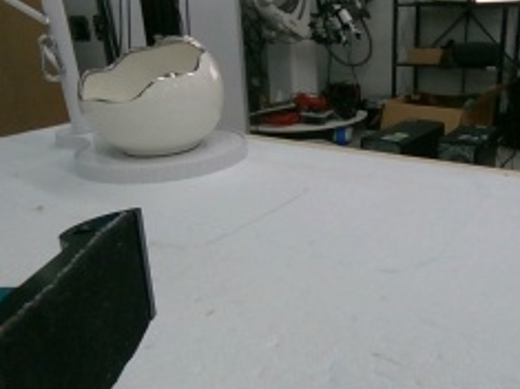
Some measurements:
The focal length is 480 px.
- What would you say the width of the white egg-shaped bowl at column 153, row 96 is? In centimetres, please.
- 12.3 cm
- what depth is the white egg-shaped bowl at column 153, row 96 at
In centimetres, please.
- 40.1 cm
